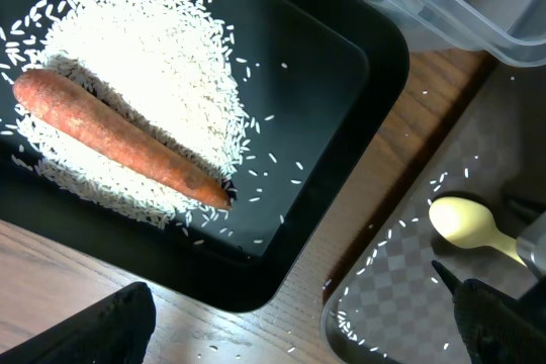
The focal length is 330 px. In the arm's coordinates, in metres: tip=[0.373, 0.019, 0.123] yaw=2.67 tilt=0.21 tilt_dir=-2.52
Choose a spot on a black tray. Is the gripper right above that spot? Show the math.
Black tray: pixel (330, 96)
Going straight down, the gripper lands at: (281, 182)
Offset right in the image ≈ 0.031 m
Offset up in the image ≈ 0.056 m
Image right, in the arm's axes = (cos(yaw), sin(yaw)) = (cos(2.67), sin(2.67)) = (-0.891, 0.454)
Image up, in the arm's axes = (-sin(yaw), cos(yaw)) = (-0.454, -0.891)
Move = offset right × image right + offset up × image up = 0.031 × (-0.891, 0.454) + 0.056 × (-0.454, -0.891) = (-0.053, -0.036) m
New position = tip + move = (0.373, 0.019) + (-0.053, -0.036) = (0.320, -0.017) m
Distance to move = √((-0.053)² + (-0.036)²) = 0.064 m
Lined up (within 0.02 m)? 0.064 ≥ 0.02, so no
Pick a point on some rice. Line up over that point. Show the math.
Rice: pixel (139, 49)
Going straight down, the gripper lands at: (281, 182)
Offset right in the image ≈ -0.082 m
Offset up in the image ≈ 0.082 m
Image right, in the arm's axes = (cos(yaw), sin(yaw)) = (cos(2.67), sin(2.67)) = (-0.891, 0.454)
Image up, in the arm's axes = (-sin(yaw), cos(yaw)) = (-0.454, -0.891)
Move = offset right × image right + offset up × image up = -0.082 × (-0.891, 0.454) + 0.082 × (-0.454, -0.891) = (0.036, -0.110) m
New position = tip + move = (0.373, 0.019) + (0.036, -0.110) = (0.409, -0.091) m
Distance to move = √(0.036² + (-0.110)²) = 0.116 m
Already lined up (within 0.02 m)? 0.116 ≥ 0.02, so no
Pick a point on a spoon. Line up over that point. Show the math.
Spoon: pixel (462, 218)
Going straight down, the gripper lands at: (281, 182)
Offset right in the image ≈ 0.129 m
Offset up in the image ≈ -0.027 m
Image right, in the arm's axes = (cos(yaw), sin(yaw)) = (cos(2.67), sin(2.67)) = (-0.891, 0.454)
Image up, in the arm's axes = (-sin(yaw), cos(yaw)) = (-0.454, -0.891)
Move = offset right × image right + offset up × image up = 0.129 × (-0.891, 0.454) + (-0.027) × (-0.454, -0.891) = (-0.103, 0.083) m
New position = tip + move = (0.373, 0.019) + (-0.103, 0.083) = (0.270, 0.102) m
Distance to move = √((-0.103)² + 0.083²) = 0.132 m
Already lined up (within 0.02 m)? 0.132 ≥ 0.02, so no
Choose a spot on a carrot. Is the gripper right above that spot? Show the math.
Carrot: pixel (58, 101)
Going straight down, the gripper lands at: (281, 182)
Offset right in the image ≈ -0.117 m
Offset up in the image ≈ 0.053 m
Image right, in the arm's axes = (cos(yaw), sin(yaw)) = (cos(2.67), sin(2.67)) = (-0.891, 0.454)
Image up, in the arm's axes = (-sin(yaw), cos(yaw)) = (-0.454, -0.891)
Move = offset right × image right + offset up × image up = -0.117 × (-0.891, 0.454) + 0.053 × (-0.454, -0.891) = (0.080, -0.100) m
New position = tip + move = (0.373, 0.019) + (0.080, -0.100) = (0.453, -0.081) m
Distance to move = √(0.080² + (-0.100)²) = 0.128 m
Lined up (within 0.02 m)? 0.128 ≥ 0.02, so no
